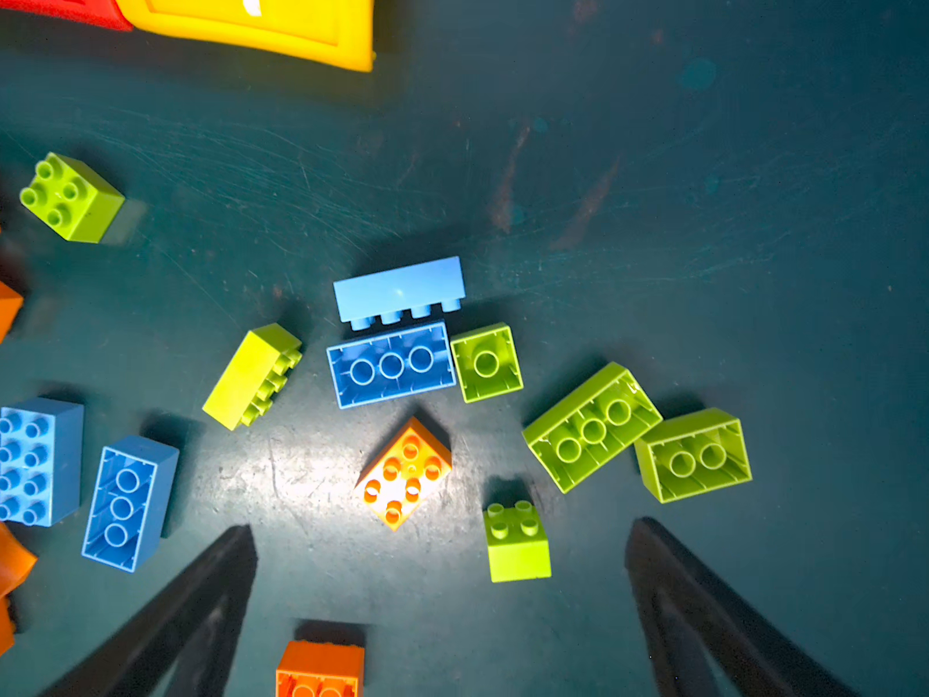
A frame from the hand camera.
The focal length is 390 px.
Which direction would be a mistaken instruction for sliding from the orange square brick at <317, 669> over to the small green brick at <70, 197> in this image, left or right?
Right
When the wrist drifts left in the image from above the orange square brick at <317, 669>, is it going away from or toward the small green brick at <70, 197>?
Toward
